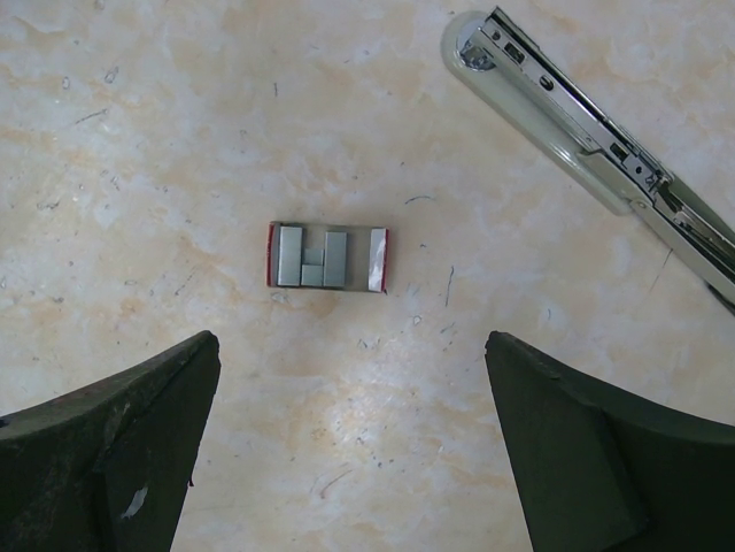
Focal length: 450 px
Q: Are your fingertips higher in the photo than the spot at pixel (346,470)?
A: Yes.
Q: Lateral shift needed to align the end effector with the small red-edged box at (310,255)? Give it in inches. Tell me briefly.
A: Around 1.1 inches to the left.
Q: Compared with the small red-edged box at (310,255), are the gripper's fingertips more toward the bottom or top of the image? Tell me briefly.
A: The gripper's fingertips are closer to the bottom edge than the small red-edged box at (310,255).
